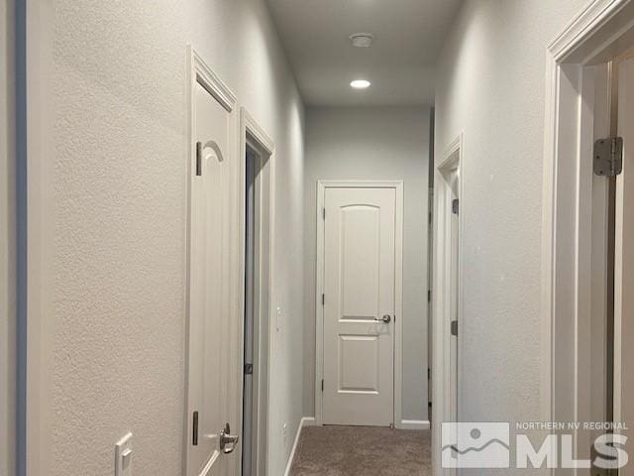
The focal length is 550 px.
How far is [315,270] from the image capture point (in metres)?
4.91

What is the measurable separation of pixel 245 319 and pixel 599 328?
1.85m

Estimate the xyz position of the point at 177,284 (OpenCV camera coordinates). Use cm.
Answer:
(-35, 11, 137)

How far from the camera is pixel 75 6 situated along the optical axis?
86 cm

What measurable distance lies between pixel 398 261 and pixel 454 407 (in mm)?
1917

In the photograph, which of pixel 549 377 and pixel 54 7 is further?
pixel 549 377

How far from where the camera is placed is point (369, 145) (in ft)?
16.0

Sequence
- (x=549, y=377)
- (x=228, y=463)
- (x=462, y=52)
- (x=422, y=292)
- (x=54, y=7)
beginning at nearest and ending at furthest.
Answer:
(x=54, y=7)
(x=549, y=377)
(x=228, y=463)
(x=462, y=52)
(x=422, y=292)

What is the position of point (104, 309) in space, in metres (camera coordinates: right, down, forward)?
(-0.38, 0.13, 0.98)

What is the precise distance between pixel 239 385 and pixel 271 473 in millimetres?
1182

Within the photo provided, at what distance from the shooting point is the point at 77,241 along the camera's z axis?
0.88m

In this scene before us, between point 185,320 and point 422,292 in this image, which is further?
point 422,292

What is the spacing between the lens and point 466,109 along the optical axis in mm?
2566

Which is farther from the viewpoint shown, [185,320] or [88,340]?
[185,320]

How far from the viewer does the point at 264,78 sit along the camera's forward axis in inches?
107

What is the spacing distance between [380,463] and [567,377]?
2.99 m

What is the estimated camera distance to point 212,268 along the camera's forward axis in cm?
176

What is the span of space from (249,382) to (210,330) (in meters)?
1.15

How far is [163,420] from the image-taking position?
4.27ft

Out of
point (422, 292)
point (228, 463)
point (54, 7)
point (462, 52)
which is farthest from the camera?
point (422, 292)

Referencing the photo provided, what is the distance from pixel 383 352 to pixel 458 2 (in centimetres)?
307

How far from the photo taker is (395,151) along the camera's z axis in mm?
4867

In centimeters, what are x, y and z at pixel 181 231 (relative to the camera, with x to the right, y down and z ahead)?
(-34, -2, 140)
